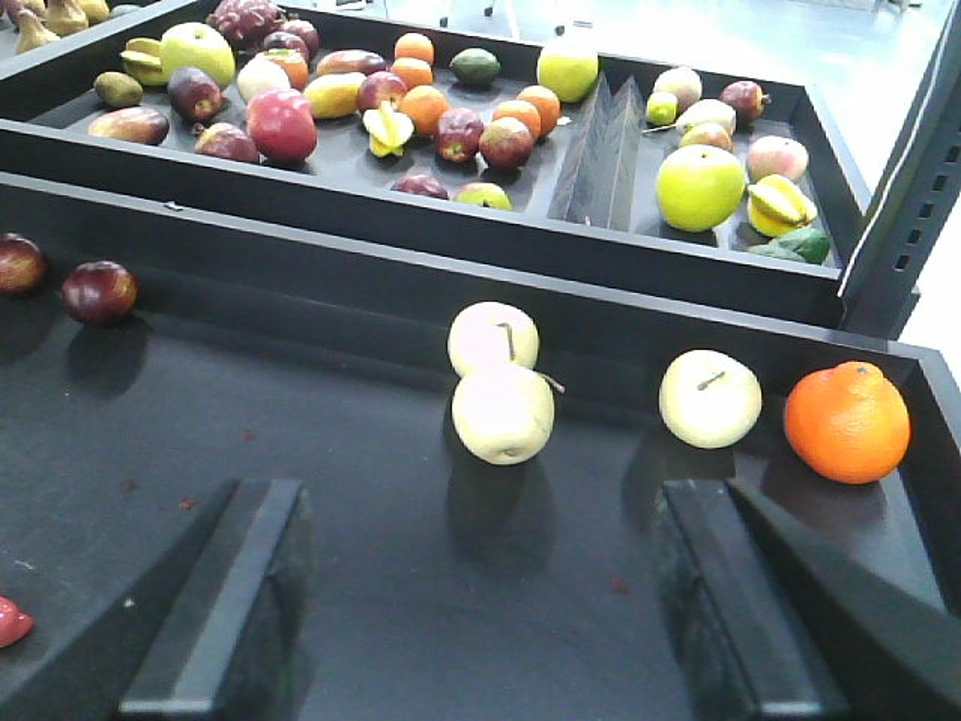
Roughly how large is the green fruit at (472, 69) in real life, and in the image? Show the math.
True span ≈ 7.2 cm
Edge pixels: (460, 82), (489, 53)
Span in the image = √((489 - 460)² + (82 - 53)²) = 41 px
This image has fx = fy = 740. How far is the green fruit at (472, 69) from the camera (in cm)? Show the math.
Depth = focal length · true span / span in the image = 740 · 7.2 / 41 = 130.0 cm
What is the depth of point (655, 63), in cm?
134.4
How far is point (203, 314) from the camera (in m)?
0.740
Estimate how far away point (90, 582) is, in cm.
49.0
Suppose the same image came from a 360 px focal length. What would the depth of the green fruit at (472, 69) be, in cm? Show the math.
Depth = focal length · true span / span in the image = 360 · 7.2 / 41 = 63.2 cm
